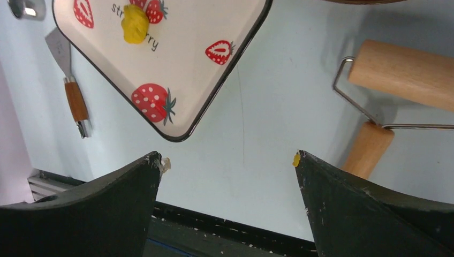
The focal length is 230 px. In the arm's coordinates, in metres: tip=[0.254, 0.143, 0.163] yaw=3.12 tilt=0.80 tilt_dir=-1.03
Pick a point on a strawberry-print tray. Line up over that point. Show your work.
Strawberry-print tray: pixel (167, 72)
Going straight down, the gripper lands at: (288, 118)
Offset right in the image: about -0.181 m
Offset up in the image: about 0.054 m
Image right, in the arm's axes = (cos(yaw), sin(yaw)) = (cos(3.12), sin(3.12)) = (-1.000, 0.022)
Image up, in the arm's axes = (-sin(yaw), cos(yaw)) = (-0.022, -1.000)
Move = offset right * image right + offset up * image up = -0.181 * (-1.000, 0.022) + 0.054 * (-0.022, -1.000) = (0.180, -0.058) m
Target = tip + move = (0.254, 0.143) + (0.180, -0.058) = (0.434, 0.085) m
Distance to move = sqrt(0.180^2 + (-0.058)^2) = 0.189 m
Already lined up (within 0.02 m)? 0.189 >= 0.02, so no
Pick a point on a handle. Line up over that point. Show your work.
Handle: pixel (374, 139)
Going straight down, the gripper lands at: (288, 118)
Offset right in the image: about 0.089 m
Offset up in the image: about -0.009 m
Image right, in the arm's axes = (cos(yaw), sin(yaw)) = (cos(3.12), sin(3.12)) = (-1.000, 0.022)
Image up, in the arm's axes = (-sin(yaw), cos(yaw)) = (-0.022, -1.000)
Move = offset right * image right + offset up * image up = 0.089 * (-1.000, 0.022) + (-0.009) * (-0.022, -1.000) = (-0.089, 0.011) m
Target = tip + move = (0.254, 0.143) + (-0.089, 0.011) = (0.165, 0.154) m
Distance to move = sqrt((-0.089)^2 + 0.011^2) = 0.090 m
Already lined up (within 0.02 m)? 0.090 >= 0.02, so no
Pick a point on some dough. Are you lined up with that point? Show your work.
Dough: pixel (134, 22)
Going straight down, the gripper lands at: (288, 118)
Offset right in the image: about -0.213 m
Offset up in the image: about 0.121 m
Image right, in the arm's axes = (cos(yaw), sin(yaw)) = (cos(3.12), sin(3.12)) = (-1.000, 0.022)
Image up, in the arm's axes = (-sin(yaw), cos(yaw)) = (-0.022, -1.000)
Move = offset right * image right + offset up * image up = -0.213 * (-1.000, 0.022) + 0.121 * (-0.022, -1.000) = (0.210, -0.126) m
Target = tip + move = (0.254, 0.143) + (0.210, -0.126) = (0.464, 0.017) m
Distance to move = sqrt(0.210^2 + (-0.126)^2) = 0.245 m
Lined up (within 0.02 m)? 0.245 >= 0.02, so no
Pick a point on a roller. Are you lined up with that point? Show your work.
Roller: pixel (406, 72)
Going straight down, the gripper lands at: (288, 118)
Offset right in the image: about 0.103 m
Offset up in the image: about 0.053 m
Image right, in the arm's axes = (cos(yaw), sin(yaw)) = (cos(3.12), sin(3.12)) = (-1.000, 0.022)
Image up, in the arm's axes = (-sin(yaw), cos(yaw)) = (-0.022, -1.000)
Move = offset right * image right + offset up * image up = 0.103 * (-1.000, 0.022) + 0.053 * (-0.022, -1.000) = (-0.104, -0.051) m
Target = tip + move = (0.254, 0.143) + (-0.104, -0.051) = (0.150, 0.092) m
Distance to move = sqrt((-0.104)^2 + (-0.051)^2) = 0.116 m
Lined up (within 0.02 m)? 0.116 >= 0.02, so no
